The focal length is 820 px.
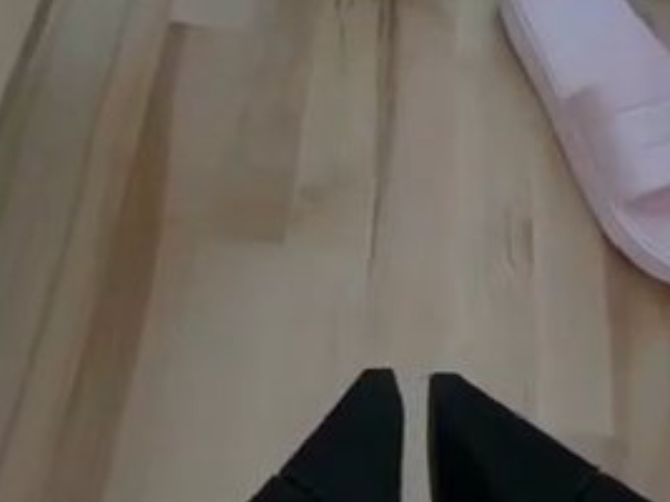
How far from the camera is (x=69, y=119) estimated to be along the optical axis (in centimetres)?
47.0

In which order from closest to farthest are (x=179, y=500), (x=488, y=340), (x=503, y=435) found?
(x=503, y=435)
(x=179, y=500)
(x=488, y=340)

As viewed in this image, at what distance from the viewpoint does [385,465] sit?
3.01 inches

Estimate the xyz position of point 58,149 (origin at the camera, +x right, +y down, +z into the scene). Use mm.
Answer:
(-155, -57, 459)

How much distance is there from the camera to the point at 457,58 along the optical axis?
0.53 meters

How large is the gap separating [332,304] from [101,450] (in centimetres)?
13.6

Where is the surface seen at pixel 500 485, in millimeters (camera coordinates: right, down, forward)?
(15, 21, 72)

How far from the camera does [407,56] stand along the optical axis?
20.76 inches

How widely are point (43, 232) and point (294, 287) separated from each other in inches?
5.36

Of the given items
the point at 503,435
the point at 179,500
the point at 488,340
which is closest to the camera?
the point at 503,435

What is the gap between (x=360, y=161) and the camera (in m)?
0.48

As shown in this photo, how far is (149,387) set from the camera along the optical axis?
1.290 feet

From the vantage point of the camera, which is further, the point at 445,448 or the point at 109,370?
the point at 109,370

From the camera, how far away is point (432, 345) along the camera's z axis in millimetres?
424

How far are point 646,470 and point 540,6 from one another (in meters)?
0.29

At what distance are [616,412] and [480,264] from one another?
10.6 cm

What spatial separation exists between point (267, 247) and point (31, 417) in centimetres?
14.7

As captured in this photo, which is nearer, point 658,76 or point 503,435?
point 503,435

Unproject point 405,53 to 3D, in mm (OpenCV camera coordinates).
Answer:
(45, -127, 528)

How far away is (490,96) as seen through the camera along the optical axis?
0.52 metres

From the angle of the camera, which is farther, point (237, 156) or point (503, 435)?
point (237, 156)

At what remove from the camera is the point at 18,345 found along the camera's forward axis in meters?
0.40

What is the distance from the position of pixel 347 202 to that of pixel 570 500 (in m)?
0.40
